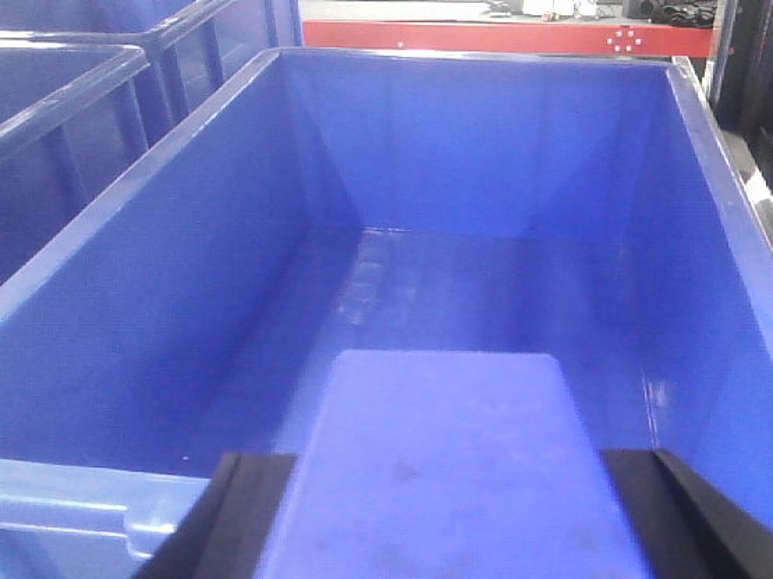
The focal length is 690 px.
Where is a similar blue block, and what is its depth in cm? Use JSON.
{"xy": [453, 532], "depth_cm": 7.2}
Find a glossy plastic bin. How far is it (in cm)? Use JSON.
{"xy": [197, 42], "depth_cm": 71.3}
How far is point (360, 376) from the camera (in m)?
0.107
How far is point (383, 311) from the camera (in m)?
0.572
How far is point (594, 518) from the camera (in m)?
0.075
